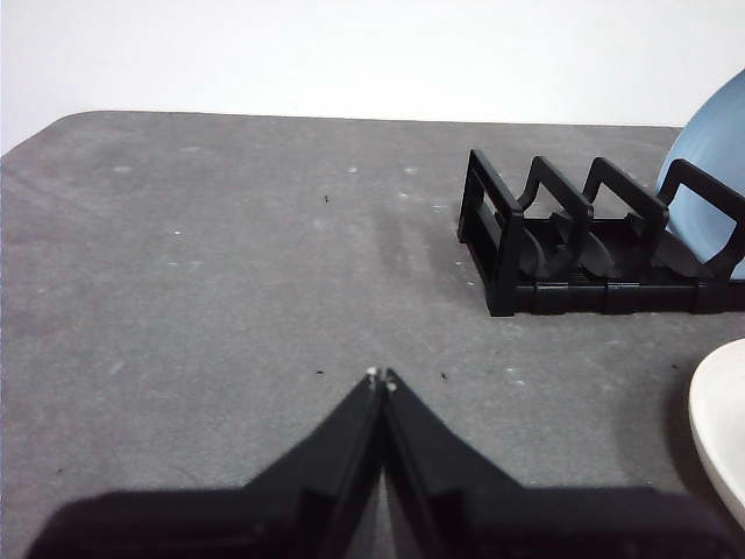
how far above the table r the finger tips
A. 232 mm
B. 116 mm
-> B.
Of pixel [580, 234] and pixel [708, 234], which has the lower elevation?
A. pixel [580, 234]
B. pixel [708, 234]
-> B.
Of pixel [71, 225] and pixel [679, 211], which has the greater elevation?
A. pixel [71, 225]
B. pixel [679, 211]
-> B.
